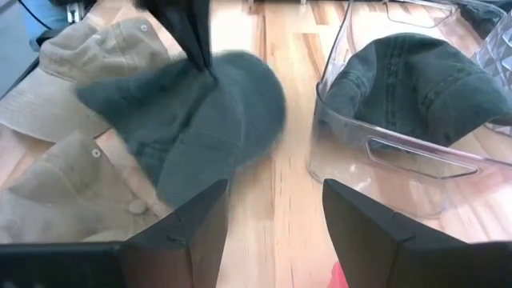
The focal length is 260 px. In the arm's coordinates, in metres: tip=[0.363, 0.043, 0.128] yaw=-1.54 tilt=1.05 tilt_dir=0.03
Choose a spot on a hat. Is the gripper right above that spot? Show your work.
Hat: pixel (88, 55)
Spot straight below the gripper: (264, 274)
Gap right in the picture: about -0.204 m
Gap up in the picture: about 0.213 m
Picture right, in the arm's axes = (cos(yaw), sin(yaw)) = (cos(-1.54), sin(-1.54)) = (0.031, -1.000)
Picture up, in the arm's axes = (-sin(yaw), cos(yaw)) = (1.000, 0.031)
Move = gap right * picture right + gap up * picture up = -0.204 * (0.031, -1.000) + 0.213 * (1.000, 0.031) = (0.207, 0.211) m
New position = tip + move = (0.363, 0.043) + (0.207, 0.211) = (0.570, 0.254) m
Length of the move = sqrt(0.207^2 + 0.211^2) = 0.296 m
Lined up (within 0.02 m)? 0.296 >= 0.02, so no
